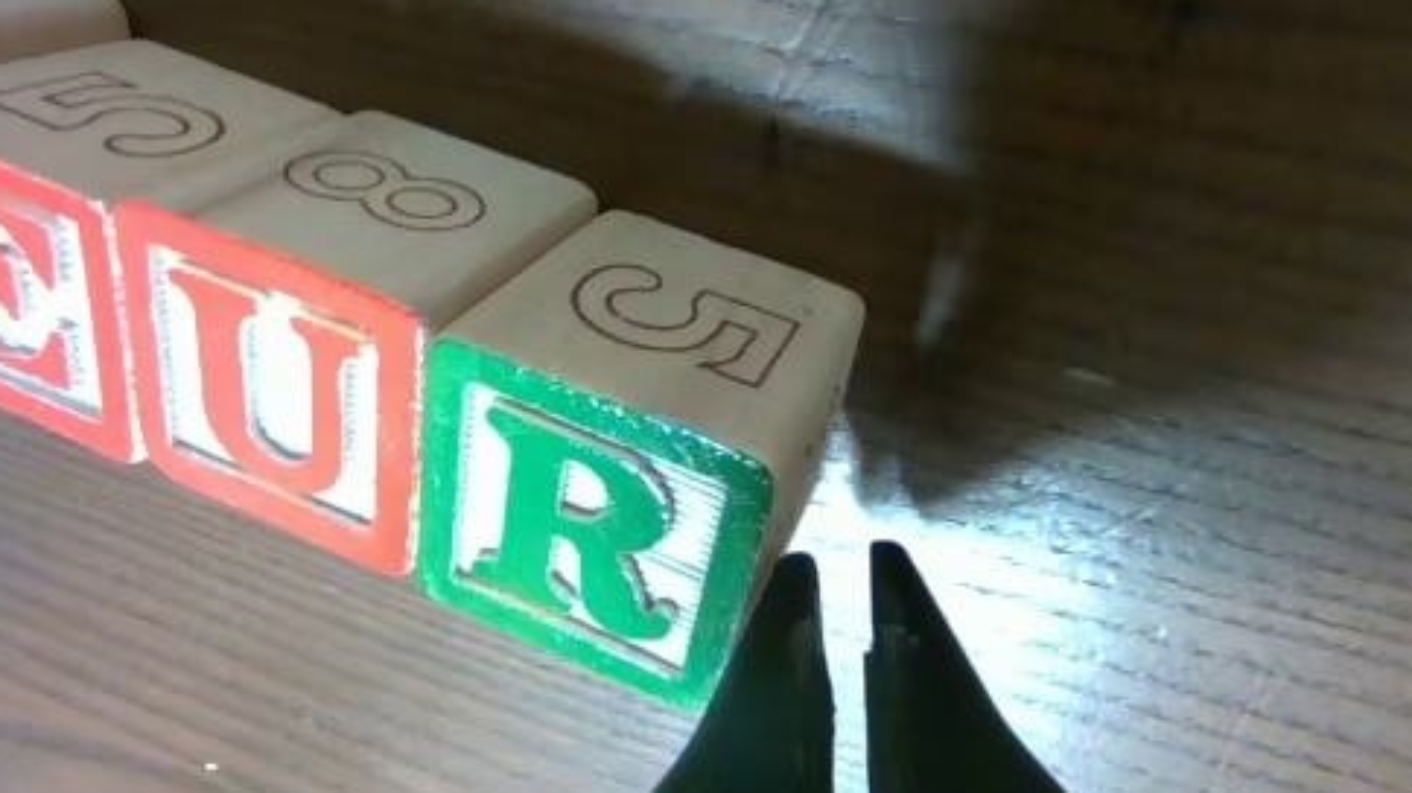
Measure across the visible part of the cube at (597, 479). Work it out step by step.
Real span ≈ 4.1 cm
Edge pixels: (532, 643), (695, 237)
Apparent span = √((695 − 532)² + (643 − 237)²) = 437 px
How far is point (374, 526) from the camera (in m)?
0.085
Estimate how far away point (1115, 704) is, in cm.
10.9
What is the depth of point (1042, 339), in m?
0.093
